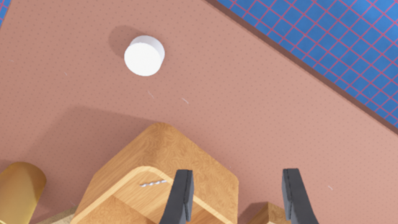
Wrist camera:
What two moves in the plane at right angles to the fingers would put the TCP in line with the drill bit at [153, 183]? Left: 121 mm, then down: 301 mm.
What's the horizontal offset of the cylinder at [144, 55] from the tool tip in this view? Left: 105 mm.
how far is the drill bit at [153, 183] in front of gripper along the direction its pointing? About 311 mm.
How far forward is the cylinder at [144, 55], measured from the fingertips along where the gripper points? About 292 mm.
